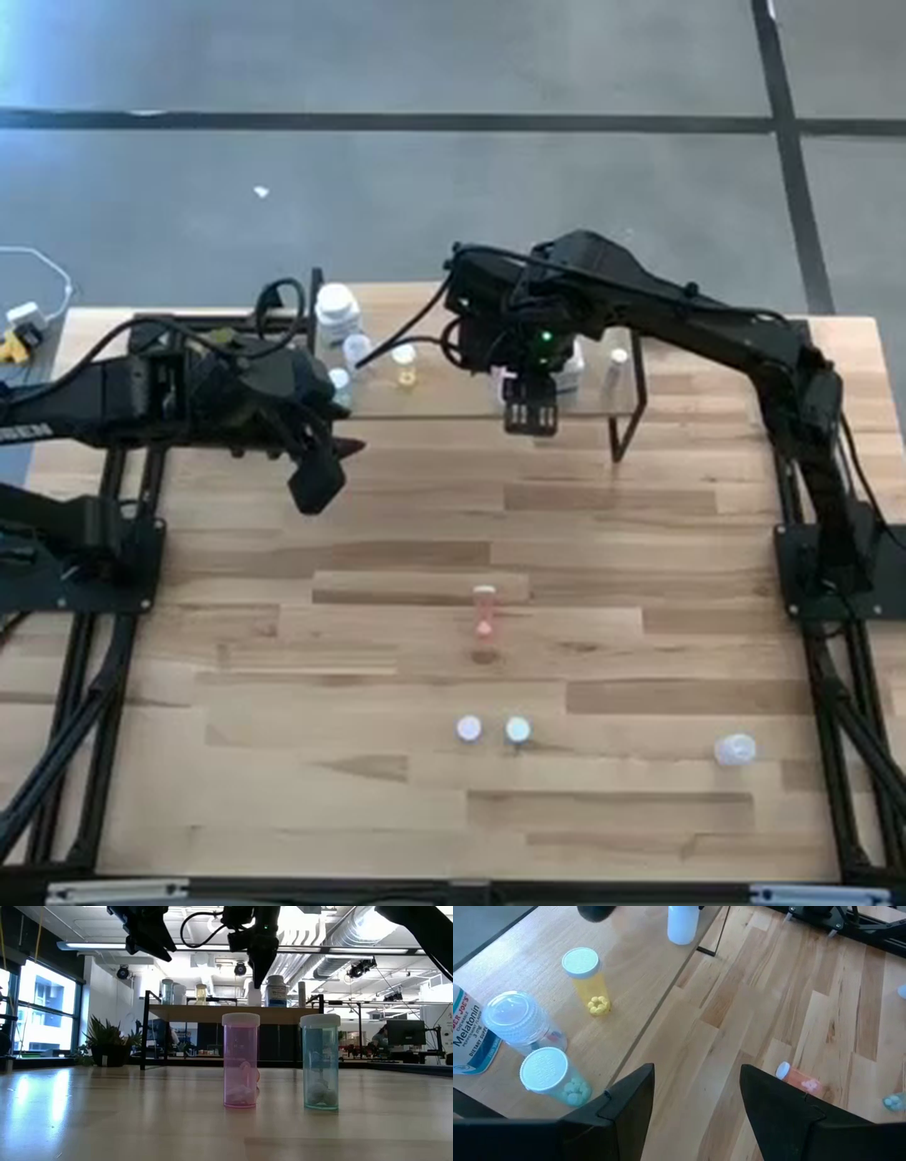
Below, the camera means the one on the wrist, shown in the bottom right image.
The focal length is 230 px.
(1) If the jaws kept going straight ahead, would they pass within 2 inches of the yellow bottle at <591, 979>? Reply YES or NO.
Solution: NO
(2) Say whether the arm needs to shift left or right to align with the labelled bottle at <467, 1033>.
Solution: Easy: left.
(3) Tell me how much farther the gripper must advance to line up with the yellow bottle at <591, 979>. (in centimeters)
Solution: Approx. 8.1 centimeters.
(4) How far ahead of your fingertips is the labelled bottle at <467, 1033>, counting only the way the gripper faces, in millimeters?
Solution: About 55 millimeters along the axis.
